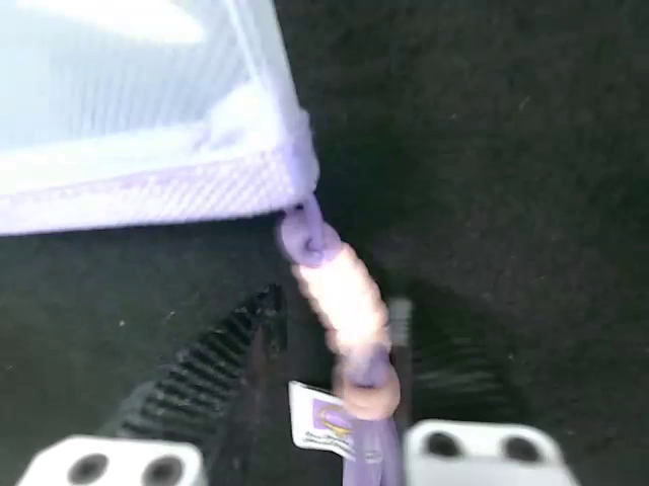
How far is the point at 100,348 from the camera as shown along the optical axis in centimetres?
15.5

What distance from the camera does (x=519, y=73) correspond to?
9.5 cm

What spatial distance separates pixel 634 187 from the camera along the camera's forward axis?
0.331 ft

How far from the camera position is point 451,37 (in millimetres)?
94

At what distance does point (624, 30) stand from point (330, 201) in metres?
0.071

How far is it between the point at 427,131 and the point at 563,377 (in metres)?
0.077

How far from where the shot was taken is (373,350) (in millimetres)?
116

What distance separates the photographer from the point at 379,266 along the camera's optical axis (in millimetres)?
121

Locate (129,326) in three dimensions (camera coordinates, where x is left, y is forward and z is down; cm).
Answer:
(6.5, 14.7, 2.7)

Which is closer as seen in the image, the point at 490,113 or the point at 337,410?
the point at 490,113

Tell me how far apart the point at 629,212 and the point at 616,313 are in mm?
27

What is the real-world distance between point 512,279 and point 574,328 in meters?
0.021

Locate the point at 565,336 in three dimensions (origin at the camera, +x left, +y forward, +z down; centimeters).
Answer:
(-6.0, 11.8, 2.4)

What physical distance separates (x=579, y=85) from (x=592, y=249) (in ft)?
0.124

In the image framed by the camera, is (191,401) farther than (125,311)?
No

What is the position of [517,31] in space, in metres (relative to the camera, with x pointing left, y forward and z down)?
(-0.037, 0.091, -0.042)

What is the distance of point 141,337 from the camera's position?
0.148 meters

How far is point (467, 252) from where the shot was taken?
4.45 inches

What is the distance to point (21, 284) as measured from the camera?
149 millimetres
